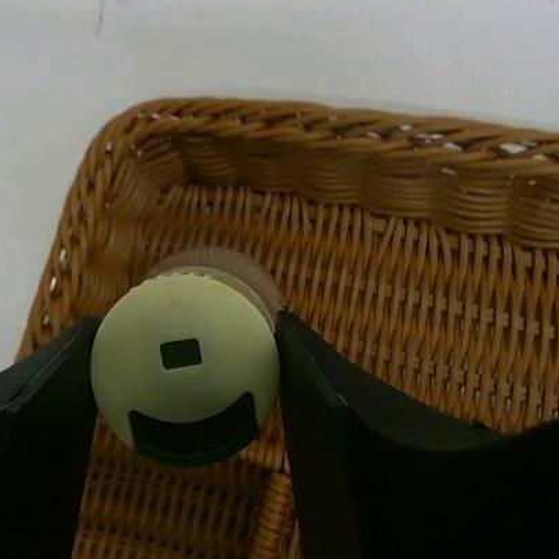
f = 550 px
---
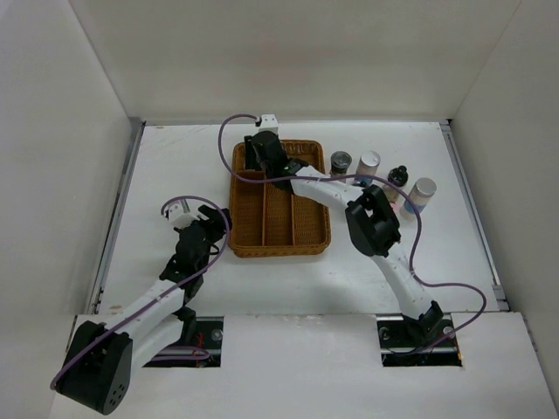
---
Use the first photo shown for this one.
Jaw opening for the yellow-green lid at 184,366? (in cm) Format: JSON {"result_cm": 4.5}
